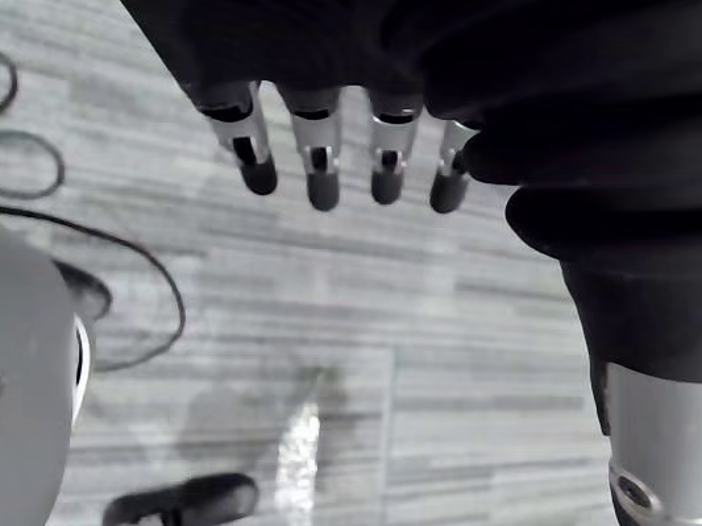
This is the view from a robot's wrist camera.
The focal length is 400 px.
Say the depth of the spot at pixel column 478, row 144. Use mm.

71 mm

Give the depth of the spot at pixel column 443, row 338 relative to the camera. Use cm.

73.5 cm

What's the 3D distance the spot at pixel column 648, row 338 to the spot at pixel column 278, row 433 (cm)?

60.7 cm

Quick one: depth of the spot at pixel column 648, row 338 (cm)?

7.6 cm

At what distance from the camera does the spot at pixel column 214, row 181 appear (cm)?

59.8 cm

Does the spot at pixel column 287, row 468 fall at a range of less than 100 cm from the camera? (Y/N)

Y

